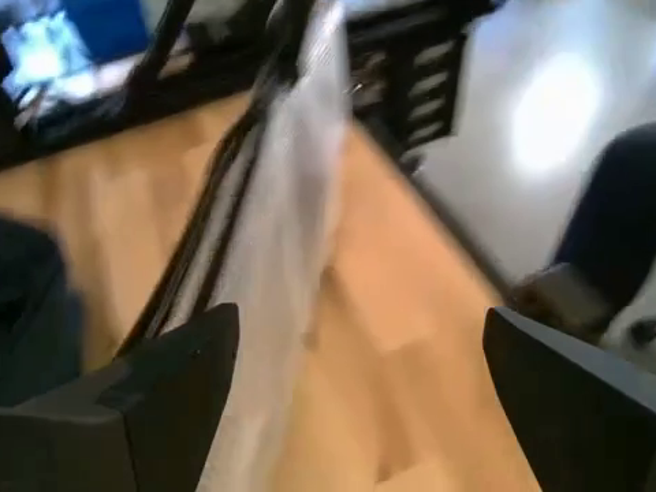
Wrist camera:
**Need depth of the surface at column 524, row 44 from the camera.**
That's 1824 millimetres.

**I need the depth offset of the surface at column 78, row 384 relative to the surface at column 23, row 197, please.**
Approximately -410 millimetres.

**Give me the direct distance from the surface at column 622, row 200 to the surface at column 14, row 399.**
736 millimetres

